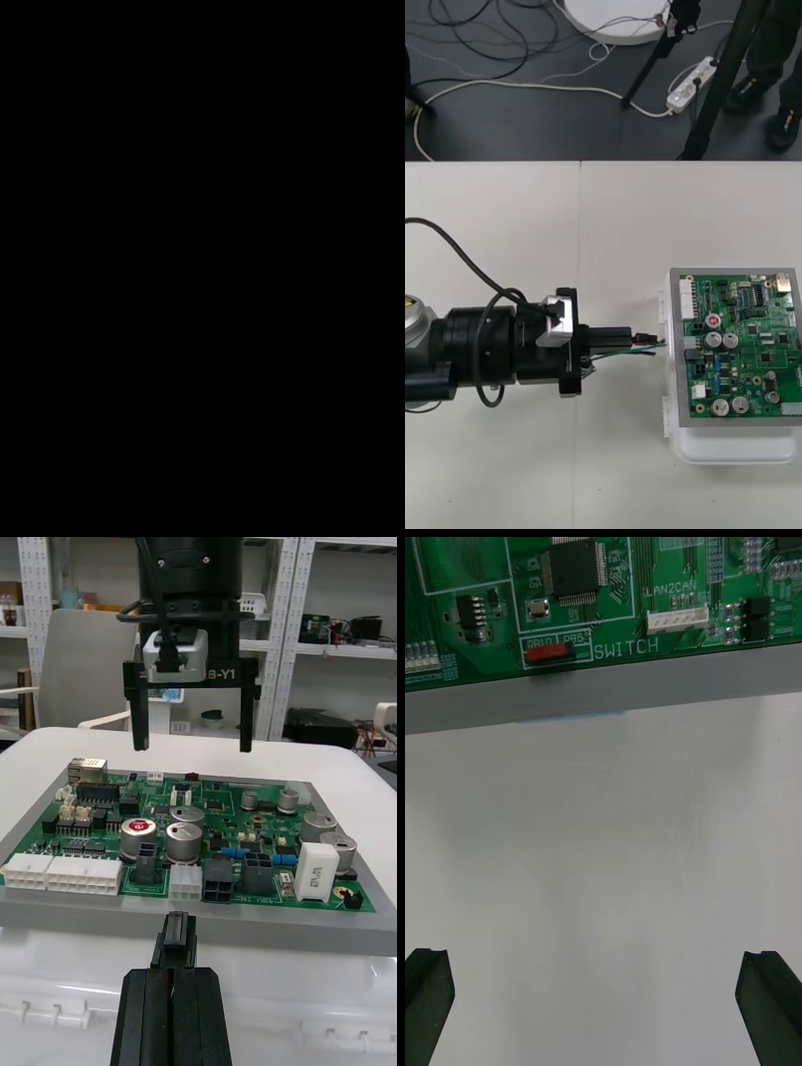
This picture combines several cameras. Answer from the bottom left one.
Between pixel (57, 863) and the board at (245, 820), the one closer to the camera is pixel (57, 863).
From where the picture was taken, pixel (31, 727) is about 2.50 meters away.
Between pixel (65, 653) and pixel (345, 903), the one that lies farther from the camera is pixel (65, 653).
